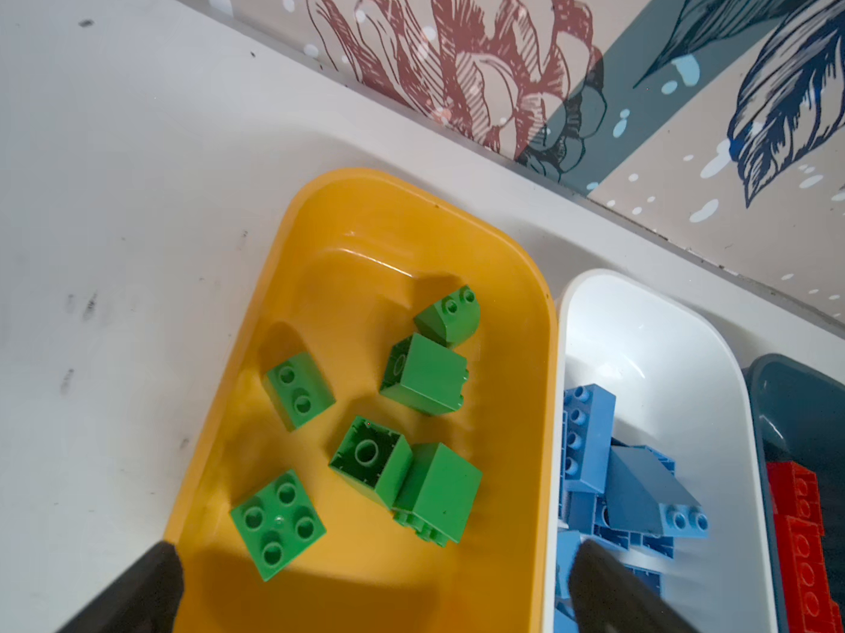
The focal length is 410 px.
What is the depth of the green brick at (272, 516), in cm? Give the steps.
Real size ≈ 3.1 cm
Opposite edges: (256, 493), (299, 554)
Size in the image = √((299 − 256)² + (554 − 493)²) = 75 px
Distance from the camera = focal length × real size ÷ size in the image = 410 × 3.1 ÷ 75 = 16.9 cm
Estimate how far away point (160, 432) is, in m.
0.21
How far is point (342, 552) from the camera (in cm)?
22.1
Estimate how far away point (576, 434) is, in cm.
26.4
